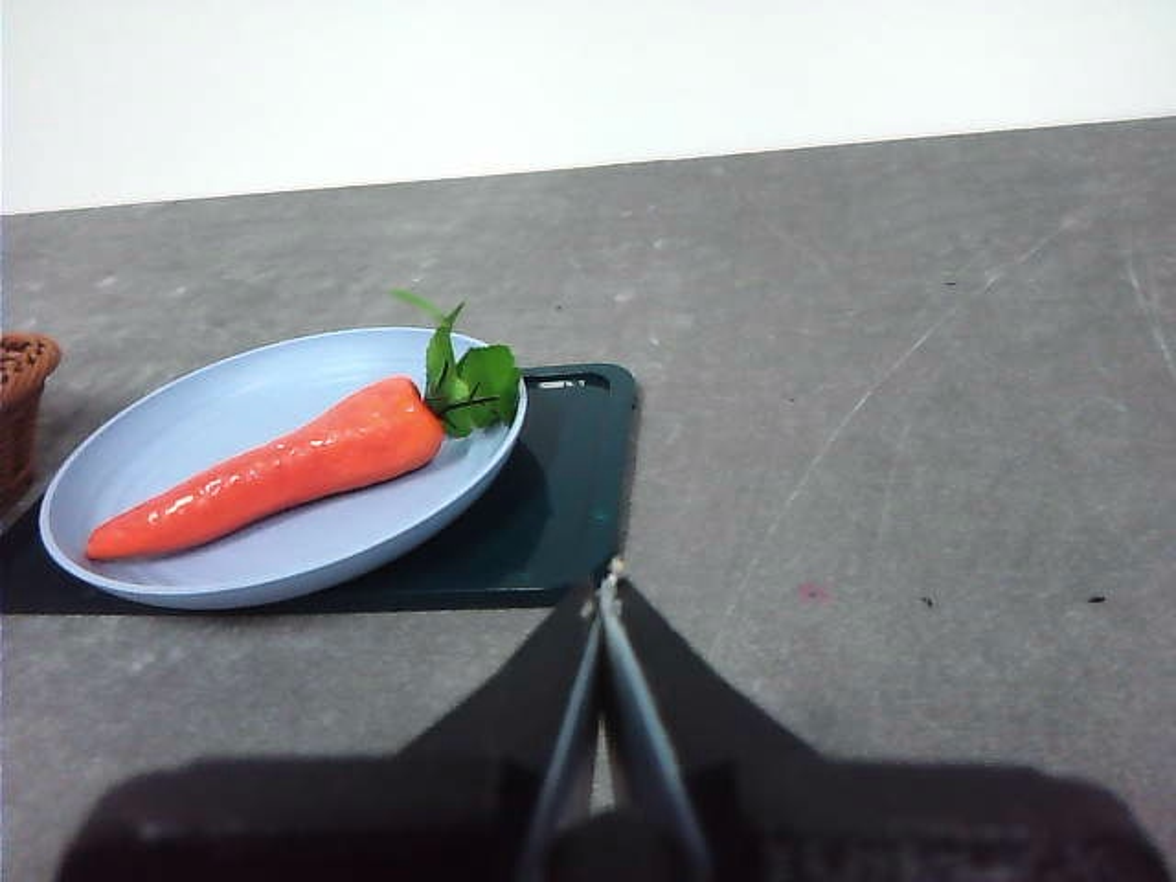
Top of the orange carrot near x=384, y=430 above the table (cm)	4.3
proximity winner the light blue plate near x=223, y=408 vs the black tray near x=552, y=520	black tray
